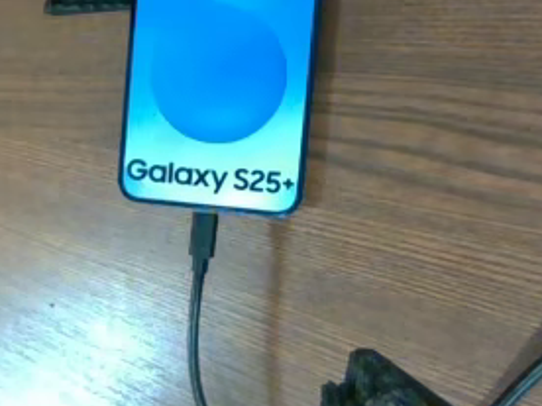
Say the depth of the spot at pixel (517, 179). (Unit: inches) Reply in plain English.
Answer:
It's roughly 9.0 inches from the lens.
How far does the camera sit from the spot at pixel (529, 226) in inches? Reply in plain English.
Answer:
It's about 9.0 inches away.
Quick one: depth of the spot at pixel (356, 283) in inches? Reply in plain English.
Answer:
Looks like 10.3 inches.
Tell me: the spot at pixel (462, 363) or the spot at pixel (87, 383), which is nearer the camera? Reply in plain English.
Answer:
The spot at pixel (462, 363), it seems.
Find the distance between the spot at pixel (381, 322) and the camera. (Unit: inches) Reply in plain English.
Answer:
It's roughly 10.1 inches from the lens.
